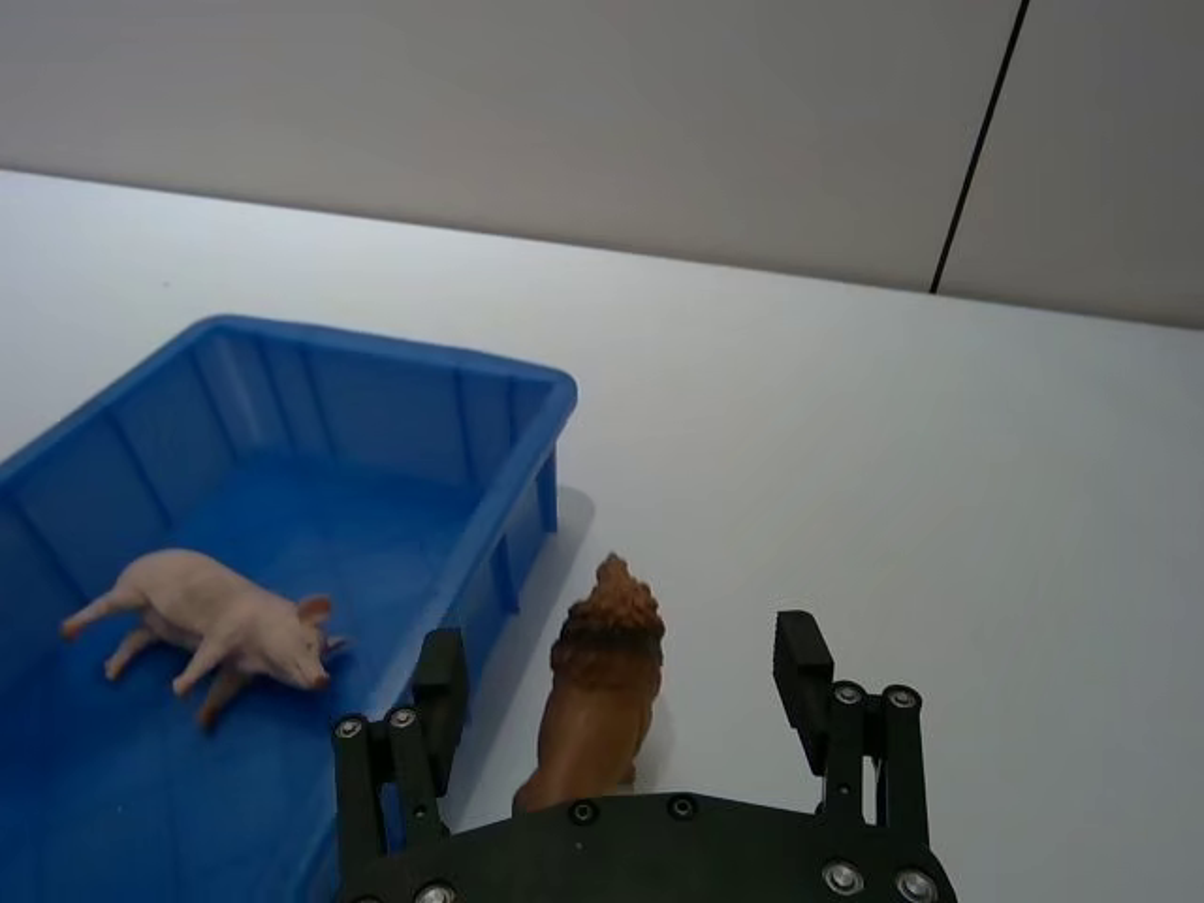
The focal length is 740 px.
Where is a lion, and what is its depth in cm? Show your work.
Location: (597, 723)
Edge pixels: (551, 680), (653, 706)
Apparent span = √((653 − 551)² + (706 − 680)²) = 105 px
True span ≈ 3.1 cm
Depth = focal length × true span ÷ apparent span = 740 × 3.1 ÷ 105 = 21.8 cm
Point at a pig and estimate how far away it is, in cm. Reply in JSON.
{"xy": [209, 617], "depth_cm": 25.3}
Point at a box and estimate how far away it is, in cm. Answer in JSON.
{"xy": [379, 347], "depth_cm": 31.5}
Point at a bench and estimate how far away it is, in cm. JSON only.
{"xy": [903, 490], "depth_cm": 35.7}
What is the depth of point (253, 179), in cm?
59.8
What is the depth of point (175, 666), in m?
0.272
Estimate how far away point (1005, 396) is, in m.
0.413
